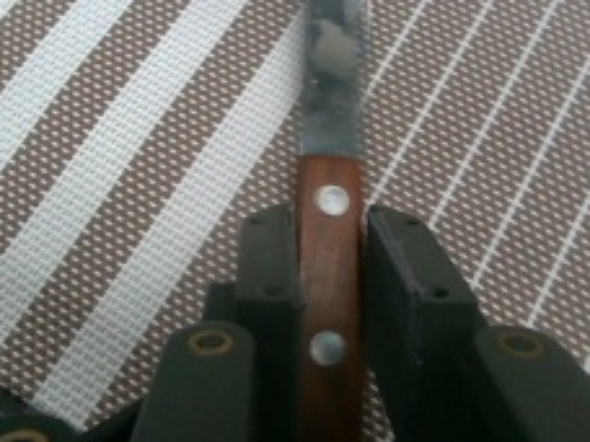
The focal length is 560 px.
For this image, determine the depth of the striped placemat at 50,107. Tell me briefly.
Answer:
4.8 inches.
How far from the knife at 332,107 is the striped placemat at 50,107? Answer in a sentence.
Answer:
That's roughly 2.5 inches.
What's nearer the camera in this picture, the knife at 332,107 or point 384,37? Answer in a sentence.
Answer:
The knife at 332,107 is closer to the camera.
